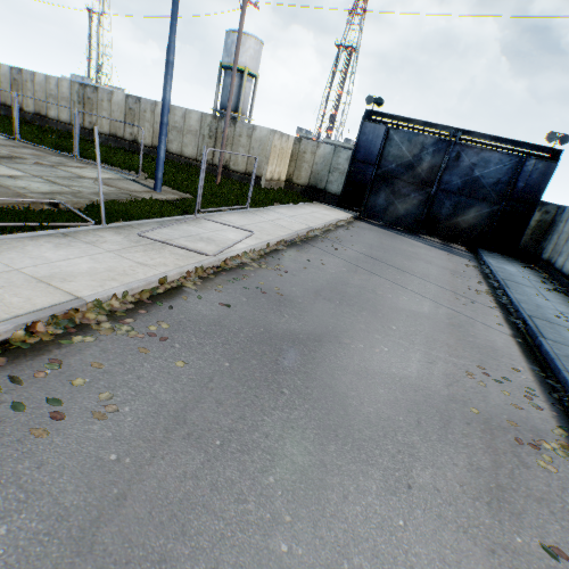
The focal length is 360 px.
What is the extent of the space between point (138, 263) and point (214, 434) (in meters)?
4.52

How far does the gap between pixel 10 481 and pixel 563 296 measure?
17.5 meters

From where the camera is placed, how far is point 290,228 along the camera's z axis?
1420 centimetres

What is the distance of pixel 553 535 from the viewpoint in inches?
140

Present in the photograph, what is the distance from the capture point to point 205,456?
11.5 feet

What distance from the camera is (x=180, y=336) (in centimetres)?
547

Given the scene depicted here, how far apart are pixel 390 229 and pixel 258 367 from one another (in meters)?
18.9

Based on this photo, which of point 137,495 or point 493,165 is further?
point 493,165

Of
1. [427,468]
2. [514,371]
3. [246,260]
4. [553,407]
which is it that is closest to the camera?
[427,468]

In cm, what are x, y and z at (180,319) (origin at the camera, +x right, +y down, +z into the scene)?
(-170, 57, 596)

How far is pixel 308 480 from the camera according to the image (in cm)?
352

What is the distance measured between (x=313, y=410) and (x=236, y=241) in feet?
21.4

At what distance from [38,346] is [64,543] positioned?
2680mm

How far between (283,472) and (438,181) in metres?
22.5

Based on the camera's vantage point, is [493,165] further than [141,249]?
Yes

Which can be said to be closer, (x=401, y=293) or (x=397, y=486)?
(x=397, y=486)

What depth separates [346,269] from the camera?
11.3 meters

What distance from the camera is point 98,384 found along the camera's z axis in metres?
4.13

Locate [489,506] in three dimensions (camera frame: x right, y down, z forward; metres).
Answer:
(2.16, 2.35, 3.71)

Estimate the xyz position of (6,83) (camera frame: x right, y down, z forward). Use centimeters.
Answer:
(-2136, -1538, 2893)

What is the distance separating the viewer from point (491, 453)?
4.54 m

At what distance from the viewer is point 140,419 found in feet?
12.4

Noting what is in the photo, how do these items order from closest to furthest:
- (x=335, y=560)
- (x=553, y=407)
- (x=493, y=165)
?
(x=335, y=560), (x=553, y=407), (x=493, y=165)
